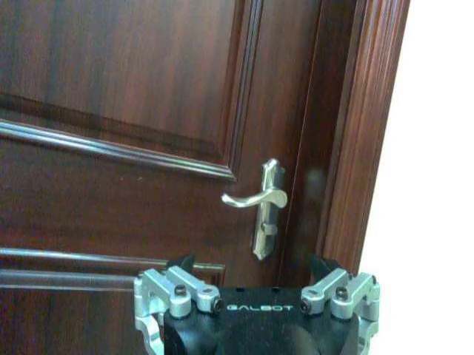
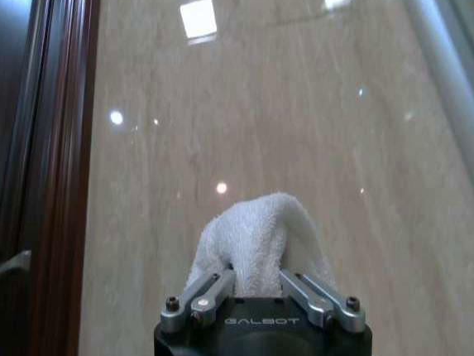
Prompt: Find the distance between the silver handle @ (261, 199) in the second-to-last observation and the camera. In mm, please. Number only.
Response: 390

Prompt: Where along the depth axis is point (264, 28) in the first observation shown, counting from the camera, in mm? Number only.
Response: 403

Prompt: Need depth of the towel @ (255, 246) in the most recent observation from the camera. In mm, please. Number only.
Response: 181

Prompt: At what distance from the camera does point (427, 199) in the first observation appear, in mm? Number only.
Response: 432

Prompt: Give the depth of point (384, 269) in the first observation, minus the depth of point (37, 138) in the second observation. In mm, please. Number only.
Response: -70

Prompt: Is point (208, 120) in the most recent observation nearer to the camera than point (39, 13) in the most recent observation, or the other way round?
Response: point (208, 120) in the most recent observation

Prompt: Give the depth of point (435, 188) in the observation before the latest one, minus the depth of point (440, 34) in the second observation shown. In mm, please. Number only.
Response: 73

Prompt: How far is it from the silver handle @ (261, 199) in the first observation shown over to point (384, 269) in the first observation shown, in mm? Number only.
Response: 248

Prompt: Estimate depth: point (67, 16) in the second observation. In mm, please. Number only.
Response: 433

